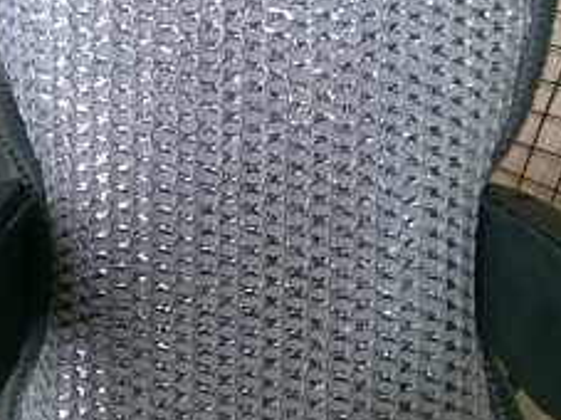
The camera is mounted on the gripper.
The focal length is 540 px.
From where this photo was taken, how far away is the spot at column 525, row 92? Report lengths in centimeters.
8.9 centimeters.
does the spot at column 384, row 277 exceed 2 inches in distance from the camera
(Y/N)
Y.
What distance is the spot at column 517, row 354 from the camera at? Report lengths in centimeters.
8.4 centimeters.
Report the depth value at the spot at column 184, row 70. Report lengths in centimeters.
7.8 centimeters.
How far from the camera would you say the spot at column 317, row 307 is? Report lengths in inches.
3.3 inches.
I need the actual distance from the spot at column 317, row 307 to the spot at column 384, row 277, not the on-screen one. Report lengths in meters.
0.011 meters.
